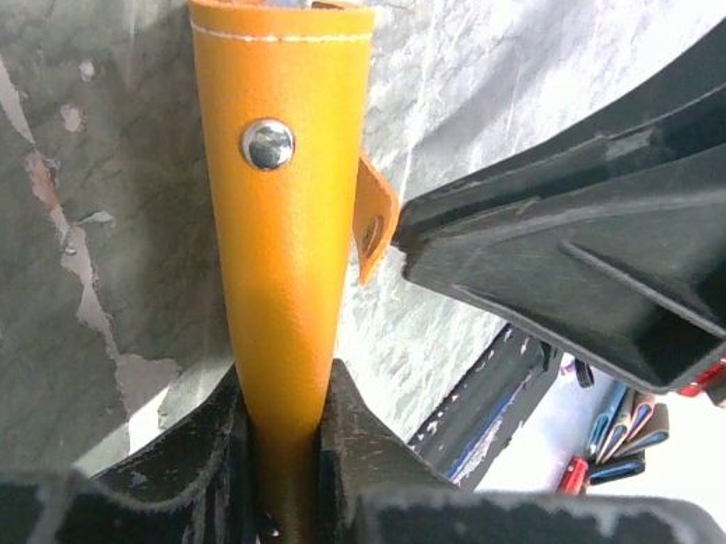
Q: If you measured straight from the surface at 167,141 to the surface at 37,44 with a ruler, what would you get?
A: 0.031 m
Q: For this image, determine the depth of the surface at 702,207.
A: 0.143 m
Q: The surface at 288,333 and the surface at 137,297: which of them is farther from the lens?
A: The surface at 137,297
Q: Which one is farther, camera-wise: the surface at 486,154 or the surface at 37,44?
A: The surface at 486,154
